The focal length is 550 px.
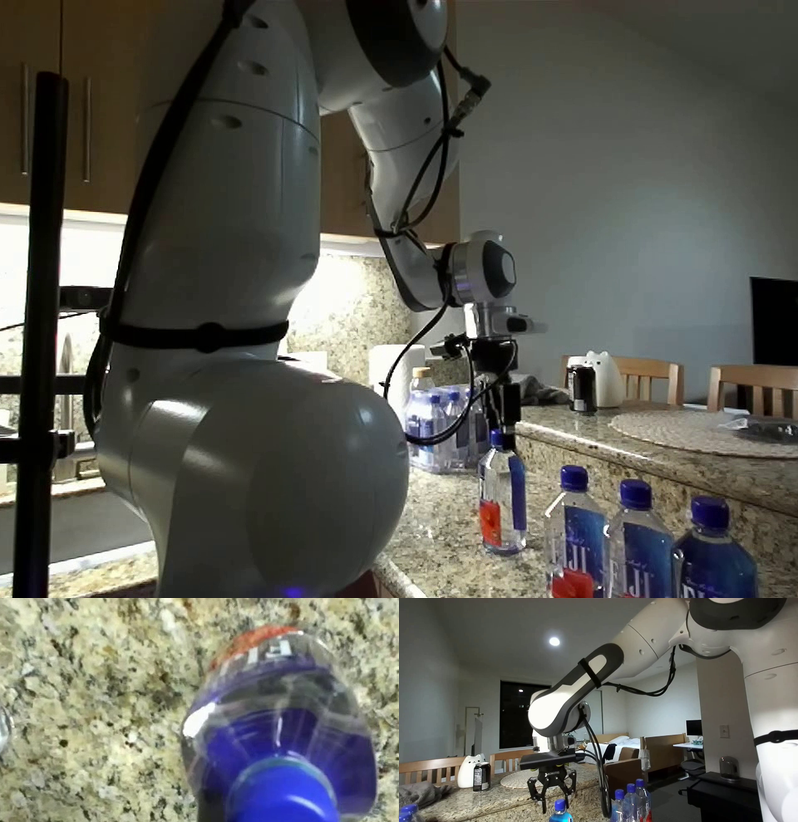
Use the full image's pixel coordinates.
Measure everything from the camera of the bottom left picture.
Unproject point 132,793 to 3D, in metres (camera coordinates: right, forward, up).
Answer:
(-0.042, 0.340, -0.052)

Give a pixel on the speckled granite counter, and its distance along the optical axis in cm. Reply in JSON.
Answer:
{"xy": [103, 702], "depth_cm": 32.5}

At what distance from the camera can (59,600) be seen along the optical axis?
0.312m

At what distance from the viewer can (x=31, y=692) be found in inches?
12.96

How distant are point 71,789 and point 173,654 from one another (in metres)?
0.109

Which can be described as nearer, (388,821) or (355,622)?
(355,622)

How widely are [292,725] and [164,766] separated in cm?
18.2

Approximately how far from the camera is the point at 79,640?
0.316m

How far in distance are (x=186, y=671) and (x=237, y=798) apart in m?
0.180

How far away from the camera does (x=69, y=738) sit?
13.17 inches

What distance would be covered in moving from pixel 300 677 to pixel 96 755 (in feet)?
0.638

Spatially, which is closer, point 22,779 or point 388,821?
point 388,821

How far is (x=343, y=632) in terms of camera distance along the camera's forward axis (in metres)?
0.297

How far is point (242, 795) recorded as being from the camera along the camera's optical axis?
13.8 centimetres

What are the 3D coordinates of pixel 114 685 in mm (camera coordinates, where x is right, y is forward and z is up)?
(-48, 321, 14)

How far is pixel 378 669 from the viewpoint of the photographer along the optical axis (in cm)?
29.9

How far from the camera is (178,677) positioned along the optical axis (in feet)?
1.035

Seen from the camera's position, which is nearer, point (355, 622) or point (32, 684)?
point (355, 622)
